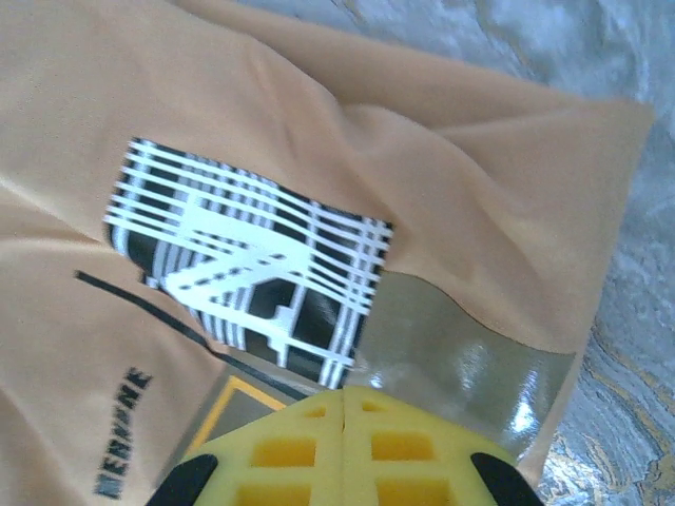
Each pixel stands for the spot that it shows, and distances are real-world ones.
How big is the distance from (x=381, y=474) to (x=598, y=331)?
72 millimetres

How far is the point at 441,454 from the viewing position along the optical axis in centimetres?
6.4

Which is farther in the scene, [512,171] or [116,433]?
[116,433]

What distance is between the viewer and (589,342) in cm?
10.1

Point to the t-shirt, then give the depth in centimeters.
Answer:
(454, 158), 10.3 centimeters

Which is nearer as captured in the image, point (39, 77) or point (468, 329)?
point (468, 329)

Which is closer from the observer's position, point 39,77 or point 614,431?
point 614,431

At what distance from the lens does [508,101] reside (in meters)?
0.098

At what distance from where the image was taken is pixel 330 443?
66 mm

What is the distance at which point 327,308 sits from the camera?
4.37 inches

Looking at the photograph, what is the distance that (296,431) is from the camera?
0.070 metres

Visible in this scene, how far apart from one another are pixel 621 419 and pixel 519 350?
3.0cm

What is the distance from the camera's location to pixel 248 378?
0.418 ft

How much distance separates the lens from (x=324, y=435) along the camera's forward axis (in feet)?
0.226

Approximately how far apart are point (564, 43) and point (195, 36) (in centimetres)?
10.0

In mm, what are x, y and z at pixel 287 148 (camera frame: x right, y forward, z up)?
(-14, 114, 29)

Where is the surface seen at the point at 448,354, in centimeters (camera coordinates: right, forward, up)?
(2.9, 10.7, -2.6)

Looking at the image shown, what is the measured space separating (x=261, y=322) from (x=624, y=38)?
0.357ft
